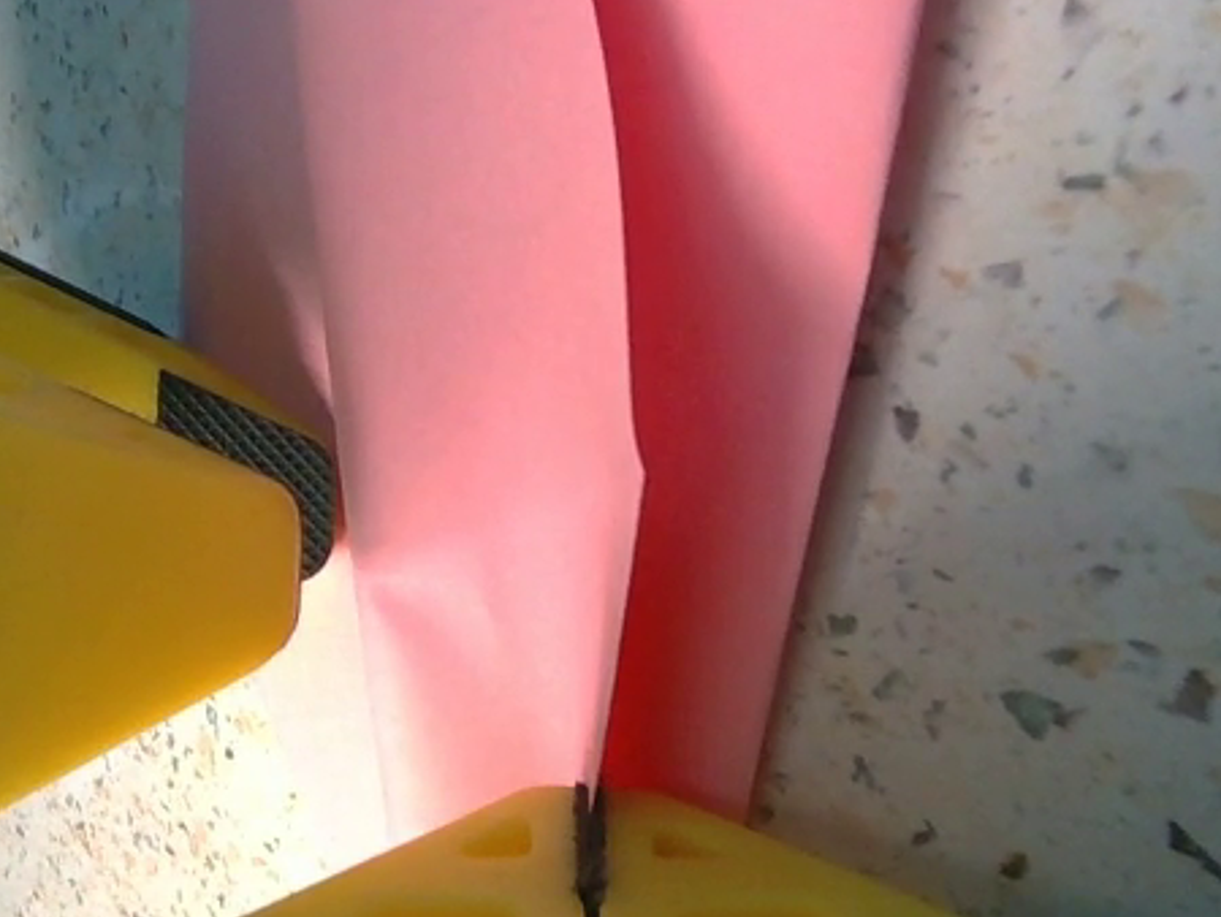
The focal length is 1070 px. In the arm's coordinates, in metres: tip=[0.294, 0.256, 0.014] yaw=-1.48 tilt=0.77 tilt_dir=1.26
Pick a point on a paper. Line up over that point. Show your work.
Paper: at (549, 71)
Where the gripper would land: (641, 816)
Gap right in the picture ≈ -0.007 m
Gap up in the picture ≈ 0.066 m
Picture right, in the arm's axes = (cos(yaw), sin(yaw)) = (cos(-1.48), sin(-1.48)) = (0.091, -0.996)
Picture up, in the arm's axes = (-sin(yaw), cos(yaw)) = (0.996, 0.091)
Move = gap right × picture right + gap up × picture up = -0.007 × (0.091, -0.996) + 0.066 × (0.996, 0.091) = (0.065, 0.013) m
Target = tip + move = (0.294, 0.256) + (0.065, 0.013) = (0.359, 0.269) m
Length of the move = √(0.065² + 0.013²) = 0.066 m
Already lined up (within 0.02 m)? 0.066 ≥ 0.02, so no
